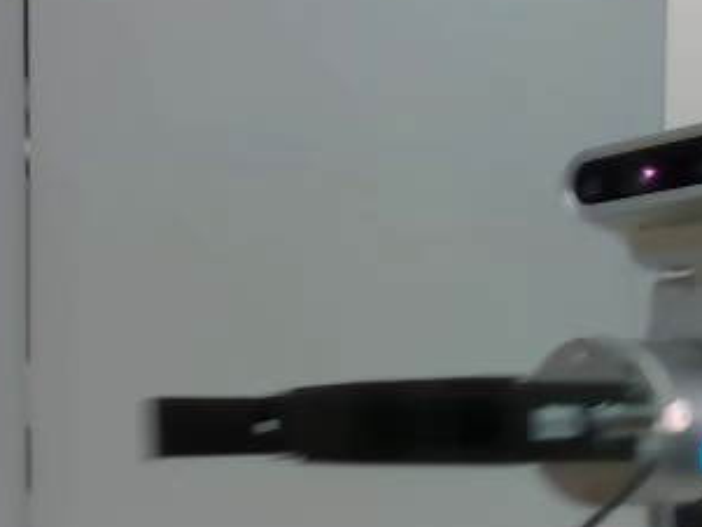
depth reading for the point at (x=479, y=185) (millimetres) = 851
estimated 3D distance, the point at (x=567, y=131) to the point at (x=122, y=266) (millimetres) = 284
depth of the point at (x=521, y=253) (millimetres) = 843
the point at (x=567, y=131) depth (millimetres) = 842
estimated depth of the point at (x=416, y=476) (millimetres) = 847
Distance (the point at (x=416, y=476), the point at (x=241, y=334)) (millimetres) = 139
camera depth of the point at (x=122, y=266) (millimetres) = 897
